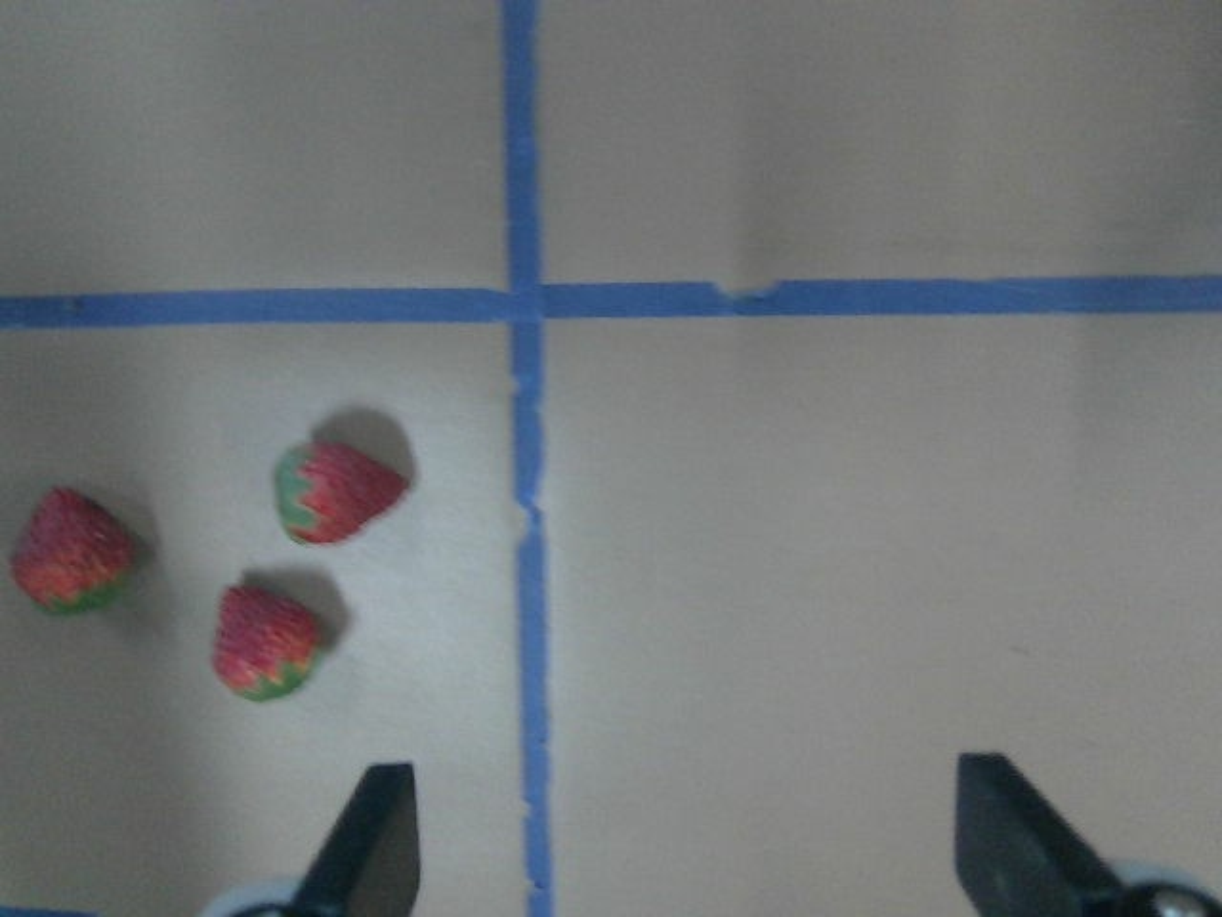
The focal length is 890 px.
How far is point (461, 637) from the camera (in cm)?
28.9
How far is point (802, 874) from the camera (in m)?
0.306
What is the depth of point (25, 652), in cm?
30.7
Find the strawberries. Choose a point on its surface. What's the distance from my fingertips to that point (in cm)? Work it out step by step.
Where the fingertips would meet: pixel (681, 780), depth ≈ 16.0 cm
Strawberries: pixel (337, 488), depth ≈ 24.9 cm
Ahead = object depth − fingertip depth = 24.9 − 16.0 = 8.9 cm
Right of the fingertips ≈ -9.0 cm
Down from the fingertips ≈ -5.0 cm
Total distance = √(ahead² + right² + down²) = √(8.9² + (-9.0)² + (-5.0)²) = 13.6 cm
